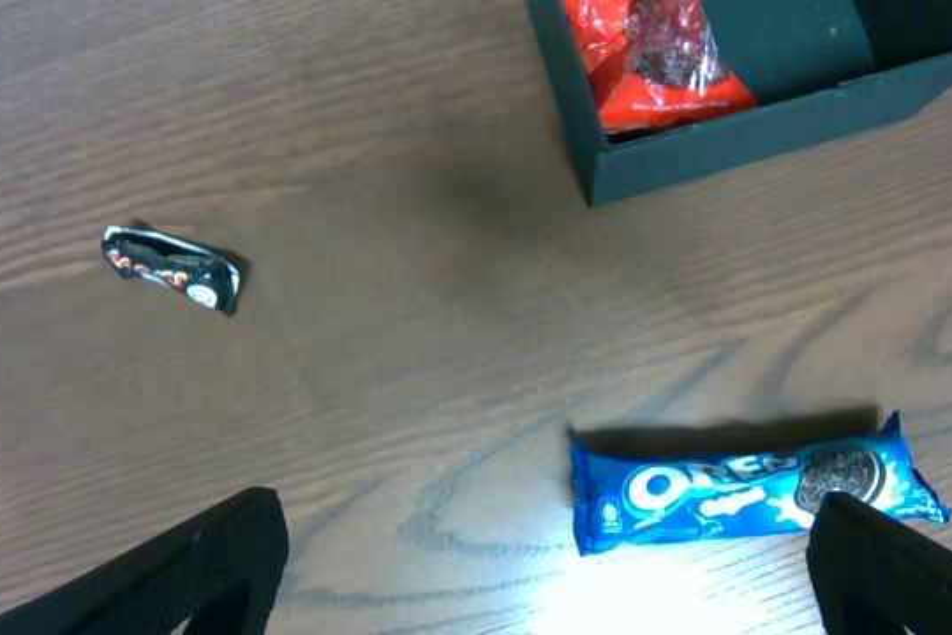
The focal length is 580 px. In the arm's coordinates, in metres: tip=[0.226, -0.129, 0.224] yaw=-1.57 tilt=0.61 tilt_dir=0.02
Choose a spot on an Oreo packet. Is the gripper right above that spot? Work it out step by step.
Oreo packet: at (716, 494)
Going straight down, the gripper lands at: (545, 440)
Offset right in the image ≈ 0.084 m
Offset up in the image ≈ -0.023 m
Image right, in the arm's axes = (cos(yaw), sin(yaw)) = (cos(-1.57), sin(-1.57)) = (0.001, -1.000)
Image up, in the arm's axes = (-sin(yaw), cos(yaw)) = (1.000, 0.001)
Move = offset right * image right + offset up * image up = 0.084 * (0.001, -1.000) + (-0.023) * (1.000, 0.001) = (-0.023, -0.084) m
Target = tip + move = (0.226, -0.129) + (-0.023, -0.084) = (0.203, -0.213) m
Length of the move = sqrt((-0.023)^2 + (-0.084)^2) = 0.087 m
Lined up (within 0.02 m)? 0.087 >= 0.02, so no
